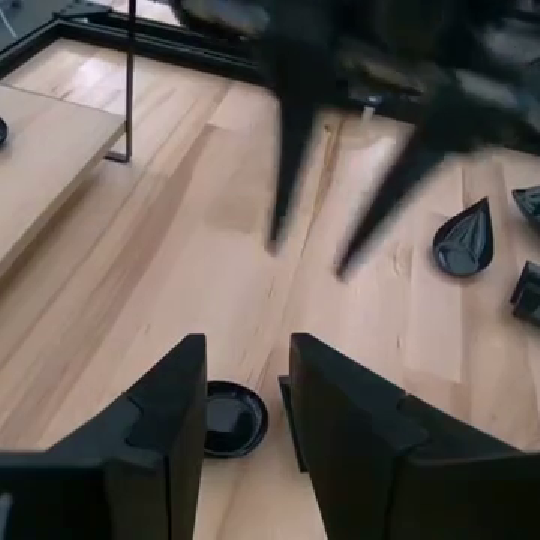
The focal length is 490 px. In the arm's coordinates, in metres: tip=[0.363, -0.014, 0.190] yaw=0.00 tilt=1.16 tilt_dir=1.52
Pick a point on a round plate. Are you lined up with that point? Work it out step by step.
Round plate: at (231, 417)
Where the gripper would land if lowered straight down: below the image
Gap right in the image ≈ 0.026 m
Gap up in the image ≈ 0.090 m
Image right, in the arm's axes = (cos(yaw), sin(yaw)) = (cos(0.00), sin(0.00)) = (1.000, 0.000)
Image up, in the arm's axes = (-sin(yaw), cos(yaw)) = (0.000, 1.000)
Move = gap right · image right + gap up · image up = 0.026 · (1.000, 0.000) + 0.090 · (0.000, 1.000) = (0.026, 0.090) m
Goal = tip + move = (0.363, -0.014) + (0.026, 0.090) = (0.389, 0.076) m
Length of the move = √(0.026² + 0.090²) = 0.094 m
Lined up (within 0.02 m)? 0.094 ≥ 0.02, so no
